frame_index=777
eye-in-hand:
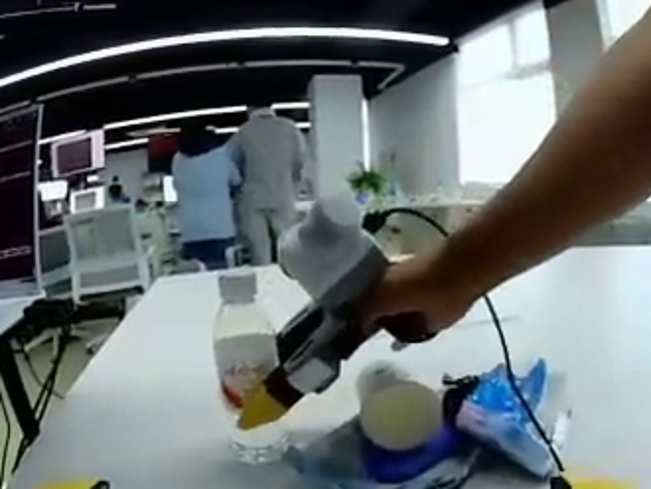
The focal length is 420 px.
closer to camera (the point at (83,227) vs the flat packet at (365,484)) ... The flat packet at (365,484).
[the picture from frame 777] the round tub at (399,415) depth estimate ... 33 cm.
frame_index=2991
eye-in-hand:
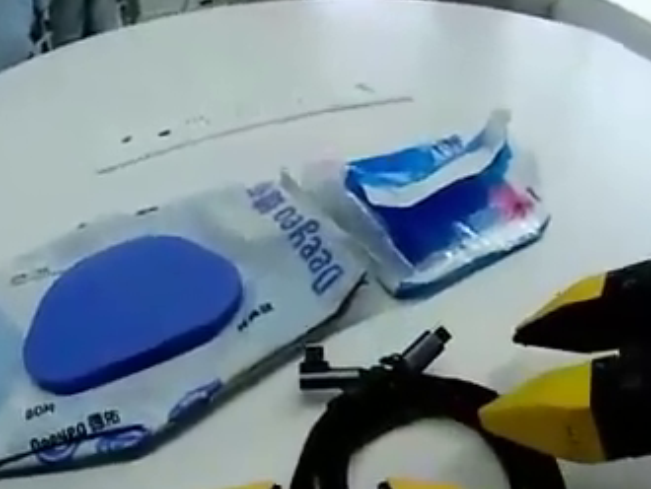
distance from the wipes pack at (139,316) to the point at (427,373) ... 13 cm.
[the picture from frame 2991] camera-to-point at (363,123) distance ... 34 cm.
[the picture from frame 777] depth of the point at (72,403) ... 45 cm.
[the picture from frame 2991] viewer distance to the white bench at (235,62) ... 46 cm.
